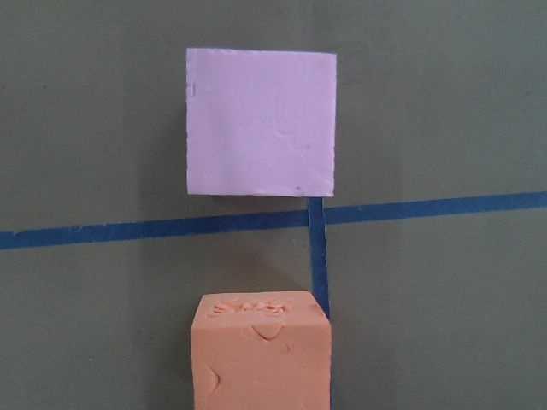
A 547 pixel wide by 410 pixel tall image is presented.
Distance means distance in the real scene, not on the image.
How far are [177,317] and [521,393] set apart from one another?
0.221 m

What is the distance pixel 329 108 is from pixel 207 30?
0.312ft

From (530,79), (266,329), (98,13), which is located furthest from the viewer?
(530,79)

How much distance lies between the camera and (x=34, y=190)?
0.704ft

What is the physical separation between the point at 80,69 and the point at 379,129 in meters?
0.169

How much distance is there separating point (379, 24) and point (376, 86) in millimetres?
35

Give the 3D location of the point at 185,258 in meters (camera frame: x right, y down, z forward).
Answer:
(-0.050, 0.029, 0.225)

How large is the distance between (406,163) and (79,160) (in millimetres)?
185

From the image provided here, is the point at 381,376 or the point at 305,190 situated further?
the point at 381,376

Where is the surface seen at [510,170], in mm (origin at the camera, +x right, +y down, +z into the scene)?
(144, -23, 242)

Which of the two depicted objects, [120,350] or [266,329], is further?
[120,350]

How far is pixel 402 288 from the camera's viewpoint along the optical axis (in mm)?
239

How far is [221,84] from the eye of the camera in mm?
164

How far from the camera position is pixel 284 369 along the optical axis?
17.2 cm

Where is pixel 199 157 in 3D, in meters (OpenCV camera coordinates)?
(-0.031, -0.021, 0.165)

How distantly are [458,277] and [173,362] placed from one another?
0.177 metres

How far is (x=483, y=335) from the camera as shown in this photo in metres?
0.246

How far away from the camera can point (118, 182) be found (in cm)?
21.9

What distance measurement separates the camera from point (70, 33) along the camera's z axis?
21.1cm

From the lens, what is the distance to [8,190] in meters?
0.213

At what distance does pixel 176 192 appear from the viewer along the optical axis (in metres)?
0.222

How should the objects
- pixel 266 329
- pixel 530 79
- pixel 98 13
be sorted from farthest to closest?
pixel 530 79
pixel 98 13
pixel 266 329

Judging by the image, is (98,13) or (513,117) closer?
(98,13)
